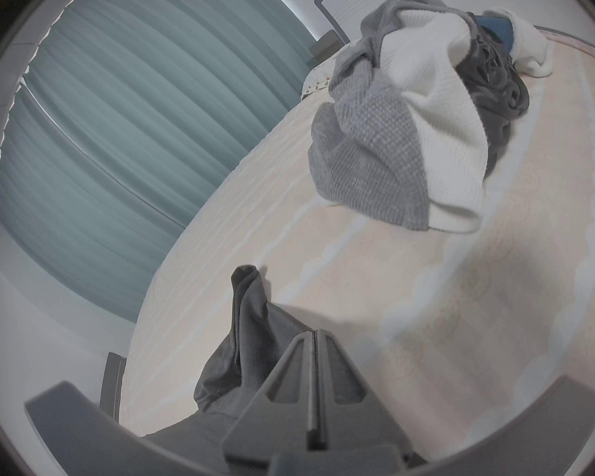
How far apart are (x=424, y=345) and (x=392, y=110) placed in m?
0.128

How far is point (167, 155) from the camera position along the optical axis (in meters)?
1.055

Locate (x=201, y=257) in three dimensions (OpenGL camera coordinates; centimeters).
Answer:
(-23.2, -4.7, -41.0)

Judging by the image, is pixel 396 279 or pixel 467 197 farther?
pixel 396 279

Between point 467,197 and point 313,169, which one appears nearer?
point 467,197

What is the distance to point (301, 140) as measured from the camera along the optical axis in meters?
0.379

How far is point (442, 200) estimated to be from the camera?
78 millimetres

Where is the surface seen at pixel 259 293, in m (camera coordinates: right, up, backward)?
(-0.035, -0.050, -0.160)

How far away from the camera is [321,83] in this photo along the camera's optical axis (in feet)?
2.079

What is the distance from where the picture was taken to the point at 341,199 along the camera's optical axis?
0.482ft

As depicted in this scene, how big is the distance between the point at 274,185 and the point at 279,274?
19.9 cm

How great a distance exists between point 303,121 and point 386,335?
581 millimetres

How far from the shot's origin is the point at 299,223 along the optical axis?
0.202 m

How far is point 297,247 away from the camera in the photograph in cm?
18.2

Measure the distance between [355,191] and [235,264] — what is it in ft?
0.655

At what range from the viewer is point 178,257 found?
68.4 cm

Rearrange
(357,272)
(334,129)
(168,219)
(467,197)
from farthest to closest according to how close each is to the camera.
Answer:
(168,219) → (334,129) → (357,272) → (467,197)

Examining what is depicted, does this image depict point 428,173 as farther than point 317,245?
No

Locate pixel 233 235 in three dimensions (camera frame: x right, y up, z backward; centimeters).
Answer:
(-11.7, 0.6, -32.6)

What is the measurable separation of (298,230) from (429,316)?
0.480ft

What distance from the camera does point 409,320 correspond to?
8.2 cm

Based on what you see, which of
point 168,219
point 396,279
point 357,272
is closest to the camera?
point 396,279

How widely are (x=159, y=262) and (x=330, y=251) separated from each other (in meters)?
1.842
